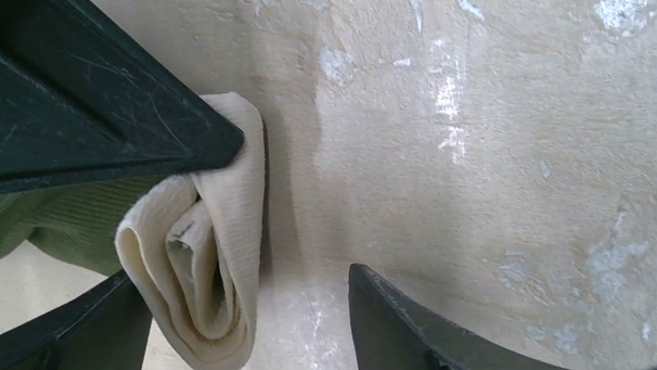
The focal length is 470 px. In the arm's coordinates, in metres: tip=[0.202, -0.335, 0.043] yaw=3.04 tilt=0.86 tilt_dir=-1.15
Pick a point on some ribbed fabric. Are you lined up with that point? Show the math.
Ribbed fabric: at (189, 231)
Where the gripper would land, going straight down: (250, 272)
Gap right in the image ~ -0.010 m
Gap up in the image ~ 0.015 m
Image right, in the arm's axes = (cos(yaw), sin(yaw)) = (cos(3.04), sin(3.04)) = (-0.995, 0.101)
Image up, in the arm's axes = (-sin(yaw), cos(yaw)) = (-0.101, -0.995)
Move = gap right * image right + gap up * image up = -0.010 * (-0.995, 0.101) + 0.015 * (-0.101, -0.995) = (0.008, -0.016) m
Goal = tip + move = (0.202, -0.335) + (0.008, -0.016) = (0.210, -0.351) m
Length of the move = sqrt(0.008**2 + (-0.016)**2) = 0.018 m
Lined up (within 0.02 m)? 0.018 < 0.02, so yes
